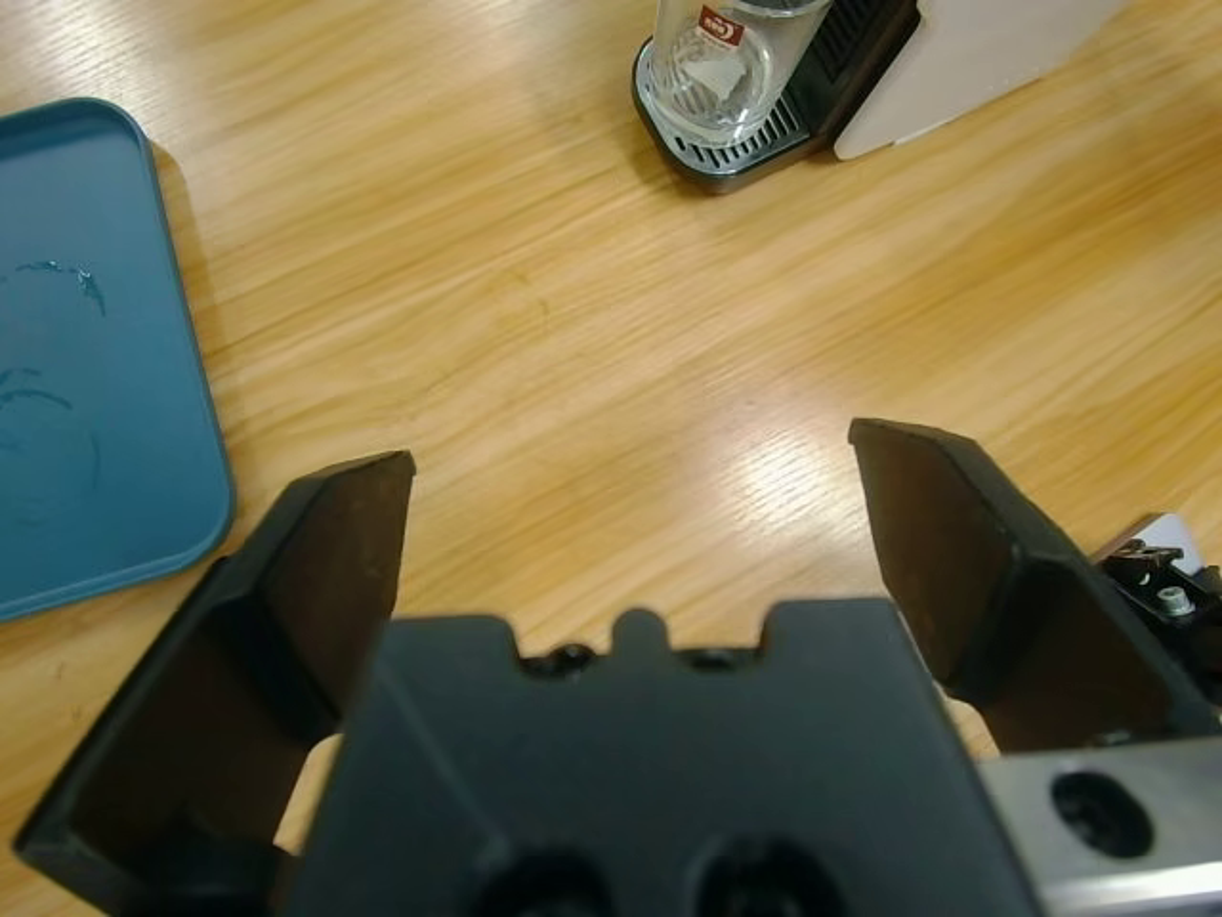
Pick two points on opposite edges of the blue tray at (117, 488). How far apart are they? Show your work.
Physical size ~ 23.1 cm
Opposite edges: (116, 109), (116, 587)
Apparent size = 587 - 109 = 478 px
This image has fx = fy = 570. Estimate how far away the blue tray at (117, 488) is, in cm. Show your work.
Depth = focal length * physical size / apparent size = 570 * 23.1 / 478 = 27.5 cm
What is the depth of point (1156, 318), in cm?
35.0
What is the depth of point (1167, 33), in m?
0.37
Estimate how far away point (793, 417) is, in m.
0.31
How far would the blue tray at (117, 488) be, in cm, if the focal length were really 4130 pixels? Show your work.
Depth = focal length * physical size / apparent size = 4130 * 23.1 / 478 = 199.6 cm
